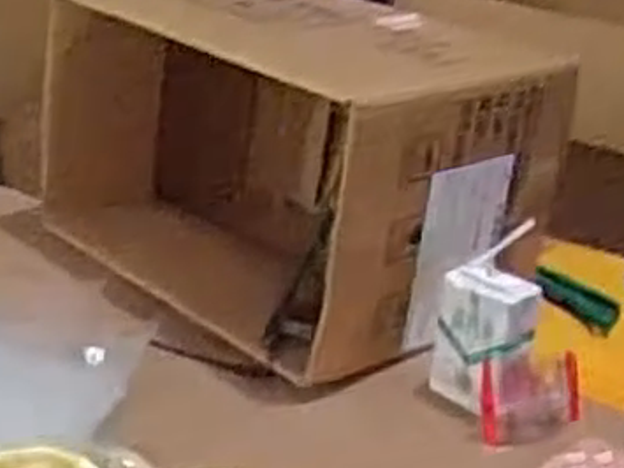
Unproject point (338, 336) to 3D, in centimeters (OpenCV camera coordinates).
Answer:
(1.9, 7.7, 89.3)

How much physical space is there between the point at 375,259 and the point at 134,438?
0.27 meters

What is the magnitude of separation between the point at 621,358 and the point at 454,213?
18.4 centimetres

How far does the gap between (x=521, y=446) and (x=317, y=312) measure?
0.17 metres

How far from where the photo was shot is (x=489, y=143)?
36.13 inches

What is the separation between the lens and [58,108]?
3.570 ft

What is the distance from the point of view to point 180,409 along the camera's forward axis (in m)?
0.99

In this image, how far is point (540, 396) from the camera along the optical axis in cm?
85.2

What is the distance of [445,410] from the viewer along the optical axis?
2.939ft

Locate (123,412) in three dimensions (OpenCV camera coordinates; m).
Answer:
(-0.158, 0.150, 0.994)

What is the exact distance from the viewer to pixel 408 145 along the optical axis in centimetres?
85.9

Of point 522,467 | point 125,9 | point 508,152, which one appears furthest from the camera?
point 125,9

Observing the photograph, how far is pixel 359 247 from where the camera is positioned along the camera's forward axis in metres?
0.87

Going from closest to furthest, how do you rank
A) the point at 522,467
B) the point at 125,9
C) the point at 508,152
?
the point at 522,467, the point at 508,152, the point at 125,9

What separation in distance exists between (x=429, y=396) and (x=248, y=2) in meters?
0.38

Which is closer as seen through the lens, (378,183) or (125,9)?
(378,183)

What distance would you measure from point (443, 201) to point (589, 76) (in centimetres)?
115.6

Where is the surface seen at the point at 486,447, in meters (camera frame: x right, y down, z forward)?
(0.123, 0.152, 0.860)

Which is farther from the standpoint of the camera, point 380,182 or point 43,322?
point 43,322

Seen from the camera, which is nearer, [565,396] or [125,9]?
[565,396]

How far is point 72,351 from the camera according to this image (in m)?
0.91

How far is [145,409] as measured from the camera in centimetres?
99.4

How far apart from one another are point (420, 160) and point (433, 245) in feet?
0.25
